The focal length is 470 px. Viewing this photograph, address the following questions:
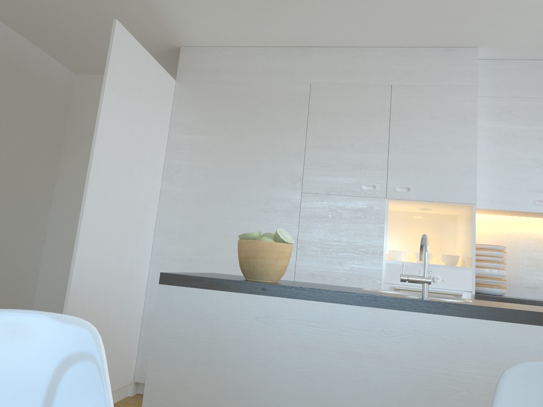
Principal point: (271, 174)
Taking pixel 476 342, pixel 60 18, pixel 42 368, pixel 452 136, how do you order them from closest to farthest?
pixel 42 368 < pixel 476 342 < pixel 452 136 < pixel 60 18

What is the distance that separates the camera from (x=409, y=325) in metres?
1.45

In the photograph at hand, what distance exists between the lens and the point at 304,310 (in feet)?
4.96

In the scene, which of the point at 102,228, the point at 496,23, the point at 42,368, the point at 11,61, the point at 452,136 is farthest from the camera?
the point at 11,61

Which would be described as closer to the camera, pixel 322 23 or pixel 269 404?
pixel 269 404

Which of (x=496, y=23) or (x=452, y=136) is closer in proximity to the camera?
(x=496, y=23)

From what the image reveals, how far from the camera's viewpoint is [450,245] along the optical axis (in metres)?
3.72

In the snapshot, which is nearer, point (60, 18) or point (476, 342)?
point (476, 342)

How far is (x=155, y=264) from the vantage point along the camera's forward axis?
139 inches

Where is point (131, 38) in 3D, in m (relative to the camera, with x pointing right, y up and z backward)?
(-0.92, 0.88, -3.07)

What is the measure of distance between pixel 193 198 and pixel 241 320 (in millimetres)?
2110

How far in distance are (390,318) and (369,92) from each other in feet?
7.60

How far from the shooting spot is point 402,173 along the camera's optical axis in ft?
10.9

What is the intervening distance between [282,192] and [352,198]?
1.66 feet

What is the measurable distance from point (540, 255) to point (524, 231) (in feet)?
0.68

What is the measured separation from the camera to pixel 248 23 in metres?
3.39

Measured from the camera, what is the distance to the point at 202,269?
11.3 feet

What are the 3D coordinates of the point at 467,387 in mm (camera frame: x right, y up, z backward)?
(579, -631, -1384)

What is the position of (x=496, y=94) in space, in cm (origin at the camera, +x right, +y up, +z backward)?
(169, 59, -351)

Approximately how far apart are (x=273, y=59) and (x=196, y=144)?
902mm

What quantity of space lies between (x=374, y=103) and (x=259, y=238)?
209 centimetres

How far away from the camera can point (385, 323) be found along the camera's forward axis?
4.79 ft

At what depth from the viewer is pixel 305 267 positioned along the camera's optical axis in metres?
3.32
